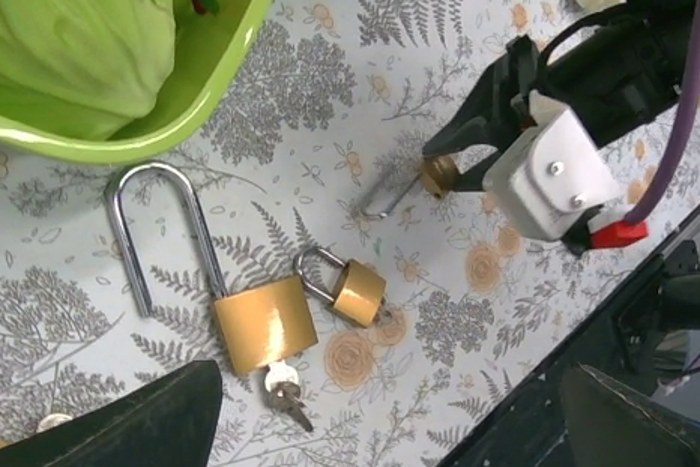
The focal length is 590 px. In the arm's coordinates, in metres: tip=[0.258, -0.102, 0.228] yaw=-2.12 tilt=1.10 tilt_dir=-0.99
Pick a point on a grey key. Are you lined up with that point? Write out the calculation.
Grey key: pixel (286, 394)
Spot straight below the gripper: (140, 356)
Error right in the picture ≈ 0.081 m
Error up in the picture ≈ -0.023 m
Picture right, in the arm's axes = (cos(yaw), sin(yaw)) = (cos(-2.12), sin(-2.12)) = (-0.522, -0.853)
Picture up, in the arm's axes = (-sin(yaw), cos(yaw)) = (0.853, -0.522)
Move = error right · picture right + error up · picture up = 0.081 · (-0.522, -0.853) + (-0.023) · (0.853, -0.522) = (-0.062, -0.057) m
New position = tip + move = (0.258, -0.102) + (-0.062, -0.057) = (0.196, -0.159) m
Distance to move = √((-0.062)² + (-0.057)²) = 0.084 m
Lined up (within 0.02 m)? 0.084 ≥ 0.02, so no
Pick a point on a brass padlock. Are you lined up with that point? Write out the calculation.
Brass padlock: pixel (266, 323)
Spot straight below the gripper: (140, 356)
Error right in the picture ≈ 0.064 m
Error up in the picture ≈ 0.018 m
Picture right, in the arm's axes = (cos(yaw), sin(yaw)) = (cos(-2.12), sin(-2.12)) = (-0.522, -0.853)
Picture up, in the arm's axes = (-sin(yaw), cos(yaw)) = (0.853, -0.522)
Move = error right · picture right + error up · picture up = 0.064 · (-0.522, -0.853) + 0.018 · (0.853, -0.522) = (-0.018, -0.064) m
New position = tip + move = (0.258, -0.102) + (-0.018, -0.064) = (0.240, -0.166) m
Distance to move = √((-0.018)² + (-0.064)²) = 0.066 m
Lined up (within 0.02 m)? 0.066 ≥ 0.02, so no
